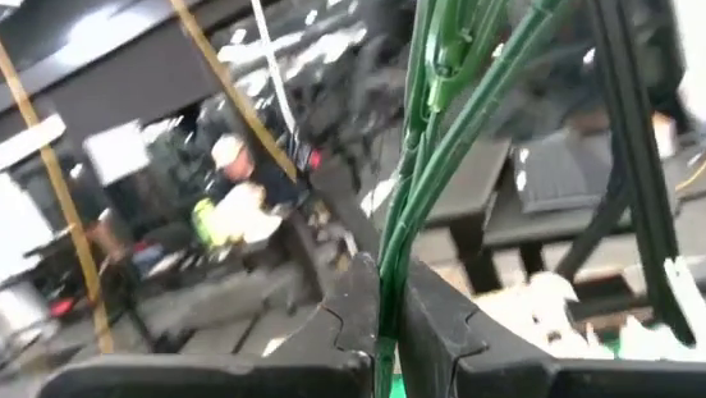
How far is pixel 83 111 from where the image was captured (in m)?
3.271

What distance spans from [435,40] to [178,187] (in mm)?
3714

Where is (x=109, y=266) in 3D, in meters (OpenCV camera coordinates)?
(-1.293, 0.360, 2.177)

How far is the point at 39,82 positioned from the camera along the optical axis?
3.179 metres

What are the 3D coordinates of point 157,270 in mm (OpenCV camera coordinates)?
(-1030, 378, 2172)

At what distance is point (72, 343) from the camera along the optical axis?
3.695 m

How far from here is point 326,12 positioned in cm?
303.0

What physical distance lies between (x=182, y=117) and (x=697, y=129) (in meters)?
3.526

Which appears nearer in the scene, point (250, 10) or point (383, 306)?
point (383, 306)

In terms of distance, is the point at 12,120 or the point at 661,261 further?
the point at 12,120

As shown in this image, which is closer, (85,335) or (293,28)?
(293,28)

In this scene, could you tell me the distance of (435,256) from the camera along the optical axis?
98.8 cm

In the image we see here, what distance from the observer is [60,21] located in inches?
118.13

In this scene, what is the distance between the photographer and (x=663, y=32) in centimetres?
259.1

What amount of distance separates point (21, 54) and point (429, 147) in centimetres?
410.1

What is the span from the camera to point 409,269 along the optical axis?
0.091 meters

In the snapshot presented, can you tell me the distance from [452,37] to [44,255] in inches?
106.03

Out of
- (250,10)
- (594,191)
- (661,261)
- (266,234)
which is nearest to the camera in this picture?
(661,261)

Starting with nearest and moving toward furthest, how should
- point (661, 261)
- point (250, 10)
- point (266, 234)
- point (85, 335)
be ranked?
point (661, 261) → point (266, 234) → point (250, 10) → point (85, 335)

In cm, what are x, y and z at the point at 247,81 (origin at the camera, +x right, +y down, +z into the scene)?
(-82.2, -91.6, 321.3)

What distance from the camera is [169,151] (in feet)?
11.103

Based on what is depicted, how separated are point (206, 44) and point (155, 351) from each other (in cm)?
225.0

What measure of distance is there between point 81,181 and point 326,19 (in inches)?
94.87
